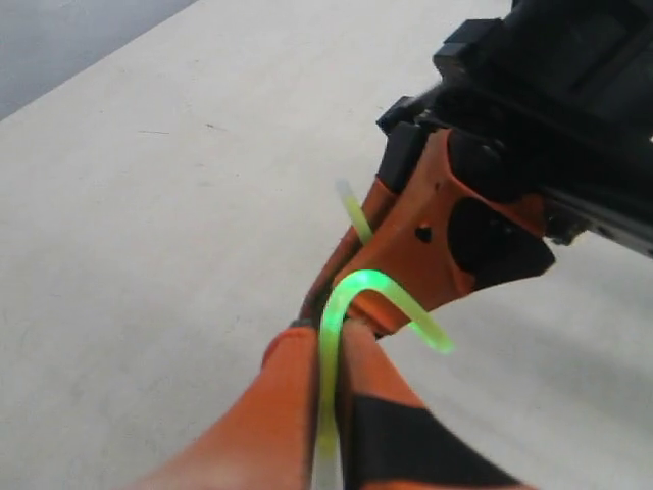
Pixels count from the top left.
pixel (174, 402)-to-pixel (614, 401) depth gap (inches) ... 2
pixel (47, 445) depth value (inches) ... 11
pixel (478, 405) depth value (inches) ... 14
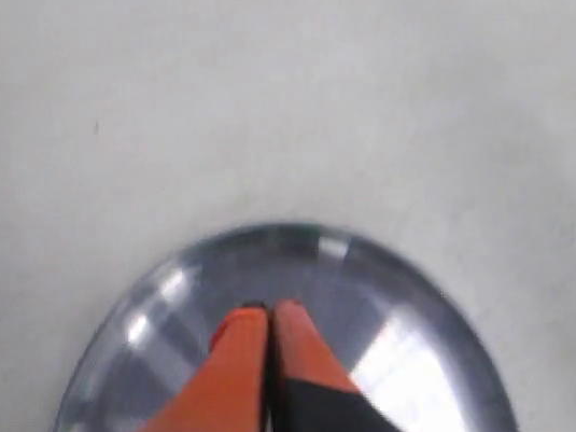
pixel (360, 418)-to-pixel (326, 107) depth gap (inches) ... 12
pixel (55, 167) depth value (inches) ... 14
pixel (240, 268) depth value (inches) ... 13
